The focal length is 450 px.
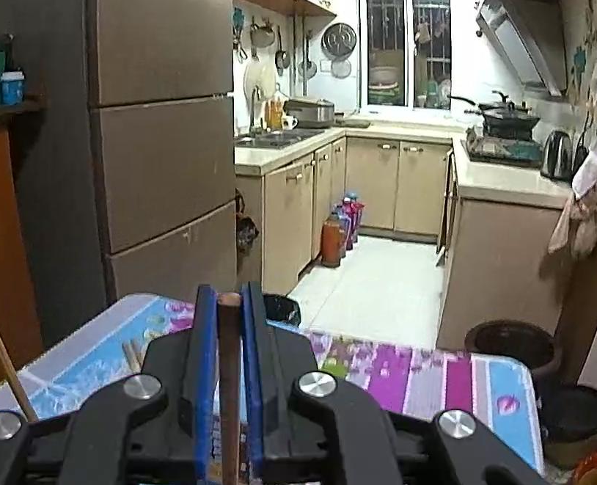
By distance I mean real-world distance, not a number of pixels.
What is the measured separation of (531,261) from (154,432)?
178.3cm

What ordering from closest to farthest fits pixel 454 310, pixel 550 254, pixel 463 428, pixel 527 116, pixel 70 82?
pixel 463 428
pixel 70 82
pixel 550 254
pixel 454 310
pixel 527 116

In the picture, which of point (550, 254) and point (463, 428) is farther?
point (550, 254)

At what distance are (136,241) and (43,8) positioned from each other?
643 mm

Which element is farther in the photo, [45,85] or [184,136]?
[184,136]

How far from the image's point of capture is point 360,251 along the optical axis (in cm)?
310.6

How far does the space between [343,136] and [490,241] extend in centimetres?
168.1

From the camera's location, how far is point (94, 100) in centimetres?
87.3

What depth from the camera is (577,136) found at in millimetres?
1604

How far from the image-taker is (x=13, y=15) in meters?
0.926

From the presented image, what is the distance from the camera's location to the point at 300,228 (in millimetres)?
2434

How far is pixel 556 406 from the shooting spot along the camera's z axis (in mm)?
1315

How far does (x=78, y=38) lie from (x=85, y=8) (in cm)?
7.2

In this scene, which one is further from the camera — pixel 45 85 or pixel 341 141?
pixel 341 141

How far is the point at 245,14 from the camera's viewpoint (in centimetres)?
258.1

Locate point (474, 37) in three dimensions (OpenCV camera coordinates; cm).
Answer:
(141.3, -150.7, 302.1)

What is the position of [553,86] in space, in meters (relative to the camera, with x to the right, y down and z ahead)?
(1.269, -0.700, 1.839)

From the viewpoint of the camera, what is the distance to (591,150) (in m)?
1.263

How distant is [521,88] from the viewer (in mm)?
2697

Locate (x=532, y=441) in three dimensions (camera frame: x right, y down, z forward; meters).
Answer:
(0.331, 0.279, 0.519)

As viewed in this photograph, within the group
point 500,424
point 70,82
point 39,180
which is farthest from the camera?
point 39,180

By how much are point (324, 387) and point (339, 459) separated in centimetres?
1.8

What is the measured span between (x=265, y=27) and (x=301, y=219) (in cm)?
144.2
